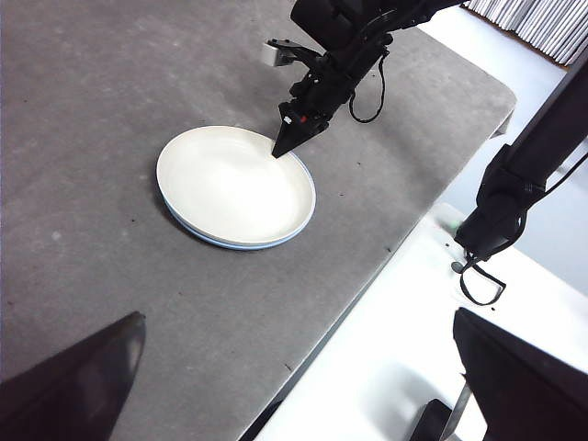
[request] what is distance of the white plate at (234, 184) to the camera
[1] 0.273 m
[2] 0.564 m
[reply] 2
[request] Estimate the distance that separates the black arm mount at (505, 193) and the white plate at (234, 184).
[1] 0.199 m
[2] 0.350 m
[reply] 2
[request] How far is the black arm mount at (505, 193) from me, looking through this camera?
[1] 0.264 m
[2] 0.530 m
[3] 0.186 m
[4] 0.374 m
[reply] 2
